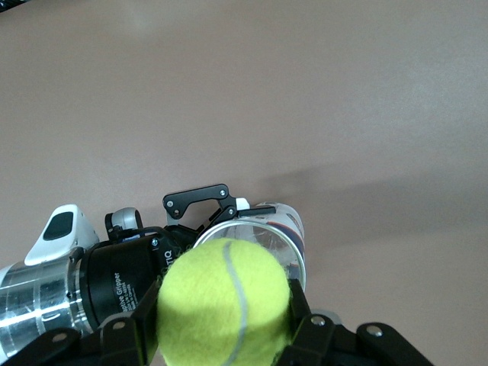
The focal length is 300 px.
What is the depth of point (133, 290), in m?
0.204
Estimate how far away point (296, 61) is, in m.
0.384
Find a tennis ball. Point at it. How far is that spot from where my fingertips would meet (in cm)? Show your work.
Where the fingertips would meet: at (226, 291), depth ~ 16.4 cm
Tennis ball: at (223, 300), depth ~ 12.3 cm
Forward = object depth - fingertip depth = 12.3 - 16.4 = -4.1 cm
Right of the fingertips ~ 0.1 cm
Down from the fingertips ~ -1.1 cm
Distance = sqrt(forward**2 + right**2 + down**2) = sqrt((-4.1)**2 + 0.1**2 + (-1.1)**2) = 4.2 cm
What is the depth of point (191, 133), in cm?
41.9
